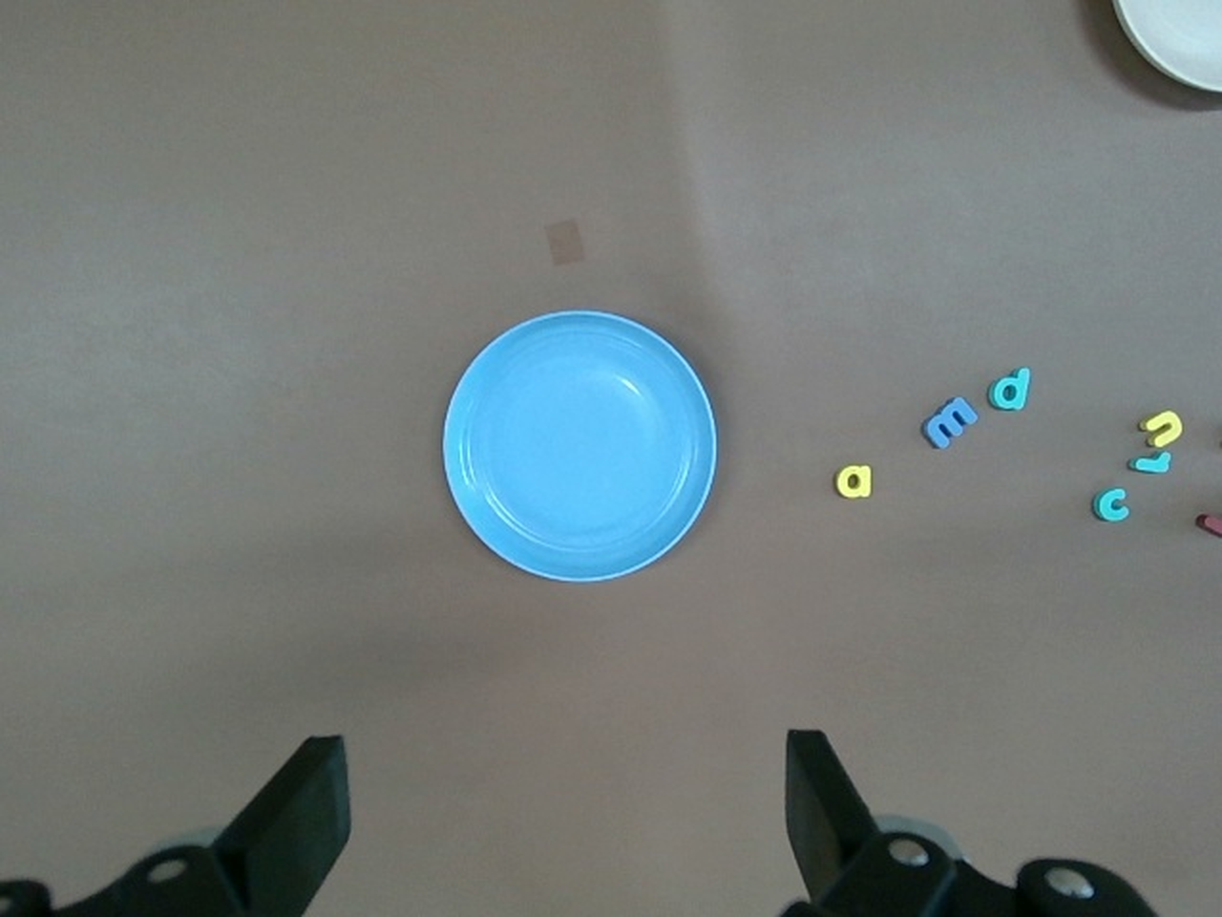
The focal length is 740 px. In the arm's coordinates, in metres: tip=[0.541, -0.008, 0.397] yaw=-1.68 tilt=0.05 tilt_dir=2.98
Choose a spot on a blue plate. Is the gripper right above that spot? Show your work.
Blue plate: at (579, 447)
Spot straight below the gripper: (605, 475)
Gap right in the picture ≈ -0.018 m
Gap up in the picture ≈ 0.021 m
Picture right, in the arm's axes = (cos(yaw), sin(yaw)) = (cos(-1.68), sin(-1.68)) = (-0.109, -0.994)
Picture up, in the arm's axes = (-sin(yaw), cos(yaw)) = (0.994, -0.109)
Move = gap right · picture right + gap up · picture up = -0.018 · (-0.109, -0.994) + 0.021 · (0.994, -0.109) = (0.023, 0.016) m
Target = tip + move = (0.541, -0.008) + (0.023, 0.016) = (0.564, 0.008) m
Length of the move = √(0.023² + 0.016²) = 0.028 m
Lined up (within 0.02 m)? 0.028 ≥ 0.02, so no
